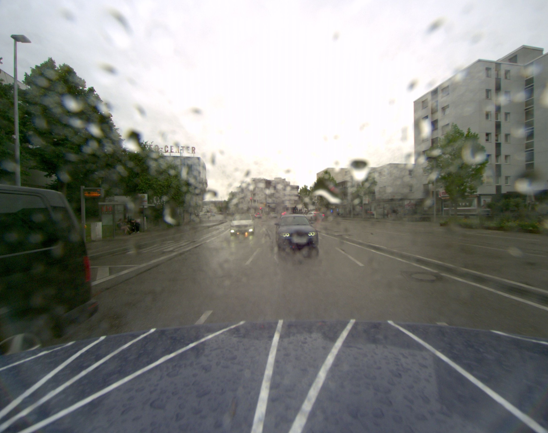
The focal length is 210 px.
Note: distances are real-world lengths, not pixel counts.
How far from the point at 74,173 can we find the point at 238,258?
2446 centimetres

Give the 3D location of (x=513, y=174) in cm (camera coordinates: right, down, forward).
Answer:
(3147, -549, 2669)

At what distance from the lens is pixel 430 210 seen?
109 ft

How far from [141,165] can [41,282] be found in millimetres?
25954

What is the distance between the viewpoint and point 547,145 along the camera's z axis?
81.0ft

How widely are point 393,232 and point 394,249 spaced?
20.5 ft

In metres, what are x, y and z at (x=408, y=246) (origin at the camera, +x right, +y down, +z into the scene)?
(5.63, 1.25, 8.68)

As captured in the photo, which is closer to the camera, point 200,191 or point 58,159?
point 58,159

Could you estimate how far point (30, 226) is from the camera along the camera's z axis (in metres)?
2.23

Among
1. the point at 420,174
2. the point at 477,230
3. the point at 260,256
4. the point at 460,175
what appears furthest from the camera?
the point at 420,174

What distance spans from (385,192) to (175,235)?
113 feet

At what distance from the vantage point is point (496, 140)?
1045 inches

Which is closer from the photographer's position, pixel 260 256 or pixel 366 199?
pixel 260 256

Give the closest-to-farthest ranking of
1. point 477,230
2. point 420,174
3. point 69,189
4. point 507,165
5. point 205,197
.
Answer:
point 477,230, point 69,189, point 507,165, point 420,174, point 205,197

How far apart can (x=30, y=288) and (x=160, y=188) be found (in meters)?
23.3

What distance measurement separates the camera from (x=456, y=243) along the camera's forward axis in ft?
29.3

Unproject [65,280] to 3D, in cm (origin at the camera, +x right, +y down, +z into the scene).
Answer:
(-228, 70, 243)

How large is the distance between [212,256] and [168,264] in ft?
5.42

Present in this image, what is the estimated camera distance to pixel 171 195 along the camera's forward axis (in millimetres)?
26979

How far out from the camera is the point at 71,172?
2201 cm

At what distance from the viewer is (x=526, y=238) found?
9.37 m

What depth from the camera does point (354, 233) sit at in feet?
45.2

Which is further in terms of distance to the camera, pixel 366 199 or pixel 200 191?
pixel 200 191
